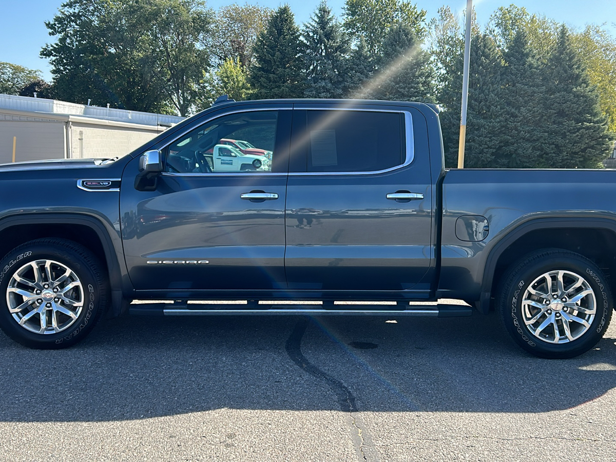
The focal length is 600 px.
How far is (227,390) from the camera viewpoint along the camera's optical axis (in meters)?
3.99

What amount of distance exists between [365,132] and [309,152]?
1.59 feet

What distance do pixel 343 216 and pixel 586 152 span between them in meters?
33.8

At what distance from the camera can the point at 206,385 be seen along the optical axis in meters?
4.08

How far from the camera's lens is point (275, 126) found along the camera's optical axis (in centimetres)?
483

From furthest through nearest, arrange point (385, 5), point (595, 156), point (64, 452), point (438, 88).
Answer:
point (385, 5)
point (438, 88)
point (595, 156)
point (64, 452)

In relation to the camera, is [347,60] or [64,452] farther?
[347,60]

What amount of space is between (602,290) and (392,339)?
172cm

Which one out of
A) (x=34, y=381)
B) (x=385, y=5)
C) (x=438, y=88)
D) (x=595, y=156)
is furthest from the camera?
(x=385, y=5)

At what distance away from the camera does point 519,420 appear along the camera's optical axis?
357 centimetres

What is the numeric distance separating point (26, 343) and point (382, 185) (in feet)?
9.99

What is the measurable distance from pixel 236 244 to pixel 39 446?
1.96m

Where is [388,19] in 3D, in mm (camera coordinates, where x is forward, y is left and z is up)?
(56994, -7702, 20271)

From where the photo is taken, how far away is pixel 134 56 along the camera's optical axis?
60485 millimetres

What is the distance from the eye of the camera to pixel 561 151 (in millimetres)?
34114

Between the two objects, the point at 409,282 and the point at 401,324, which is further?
the point at 401,324

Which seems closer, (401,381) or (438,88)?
(401,381)

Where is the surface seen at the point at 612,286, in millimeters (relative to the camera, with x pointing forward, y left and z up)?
(4877, -2514, -455)

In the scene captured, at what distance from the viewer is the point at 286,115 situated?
4836 mm

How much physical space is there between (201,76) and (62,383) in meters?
63.2

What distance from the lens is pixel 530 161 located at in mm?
34767

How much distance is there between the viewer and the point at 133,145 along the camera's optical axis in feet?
99.4

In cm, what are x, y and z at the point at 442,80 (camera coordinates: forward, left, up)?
(4130, -937, 1043)
